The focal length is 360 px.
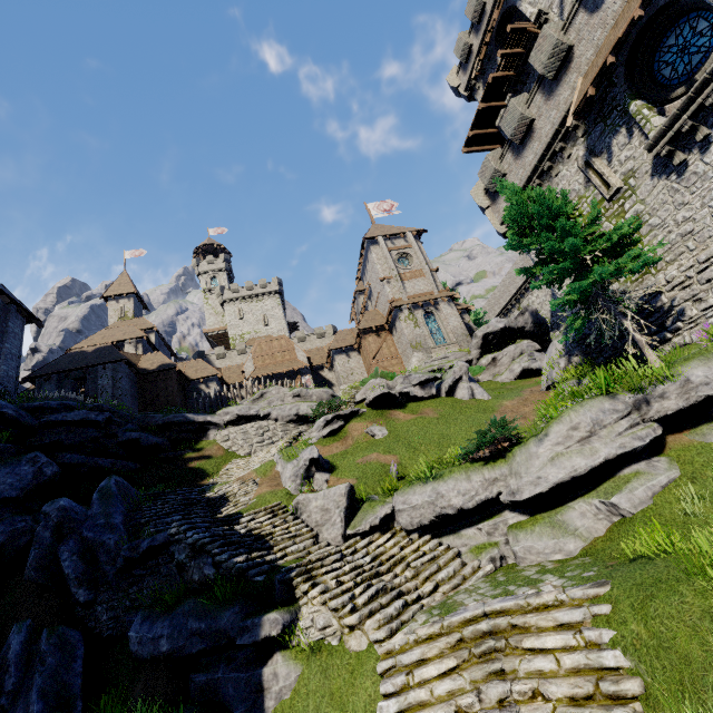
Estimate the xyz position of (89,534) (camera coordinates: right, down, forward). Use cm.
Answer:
(-926, 617, 1238)

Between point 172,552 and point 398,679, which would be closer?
point 398,679

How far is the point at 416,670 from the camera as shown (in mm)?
6145

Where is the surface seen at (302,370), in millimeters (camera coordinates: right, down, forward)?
(-5575, 1437, 36781)

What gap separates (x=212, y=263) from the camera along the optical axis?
6919 centimetres

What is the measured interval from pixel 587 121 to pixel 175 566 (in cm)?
2345

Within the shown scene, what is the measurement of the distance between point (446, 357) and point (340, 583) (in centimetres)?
2329

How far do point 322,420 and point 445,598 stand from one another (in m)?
12.1

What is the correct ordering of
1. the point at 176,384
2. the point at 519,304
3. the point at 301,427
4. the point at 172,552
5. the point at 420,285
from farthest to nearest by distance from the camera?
the point at 519,304 → the point at 420,285 → the point at 176,384 → the point at 301,427 → the point at 172,552

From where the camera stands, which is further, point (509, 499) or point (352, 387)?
point (352, 387)

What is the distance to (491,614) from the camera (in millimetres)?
6453

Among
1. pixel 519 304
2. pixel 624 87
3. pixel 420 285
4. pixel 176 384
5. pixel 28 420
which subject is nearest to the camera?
pixel 624 87

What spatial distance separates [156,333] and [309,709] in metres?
41.7

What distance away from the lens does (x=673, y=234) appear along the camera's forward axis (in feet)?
44.6

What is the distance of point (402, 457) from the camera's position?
52.9ft

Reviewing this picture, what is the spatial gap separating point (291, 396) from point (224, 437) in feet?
18.1

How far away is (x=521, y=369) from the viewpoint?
25.2m

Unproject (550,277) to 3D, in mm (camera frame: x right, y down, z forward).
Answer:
(7366, -2976, 13508)

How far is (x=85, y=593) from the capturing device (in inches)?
455

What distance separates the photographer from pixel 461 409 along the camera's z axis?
20.2 meters

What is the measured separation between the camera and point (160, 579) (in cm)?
1080

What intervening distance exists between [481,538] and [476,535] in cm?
18

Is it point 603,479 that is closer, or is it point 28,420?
point 603,479
